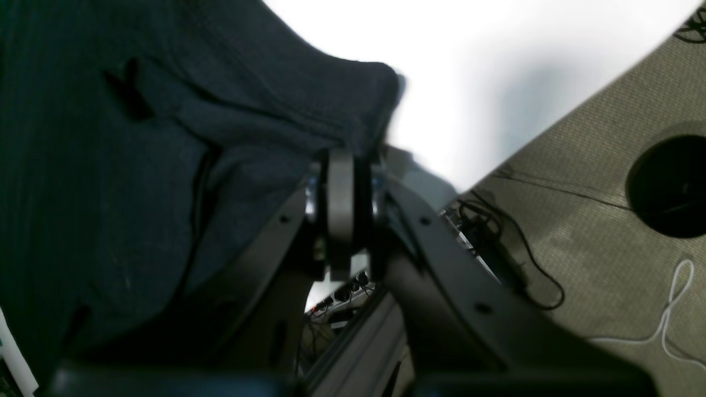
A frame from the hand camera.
point <599, 164> depth from viewpoint - 67.9cm
farther one between point <504, 241> and point <455, 277> - Point <504, 241>
depth to point <276, 74> - 13.3cm
point <634, 177> depth from viewpoint - 64.7cm
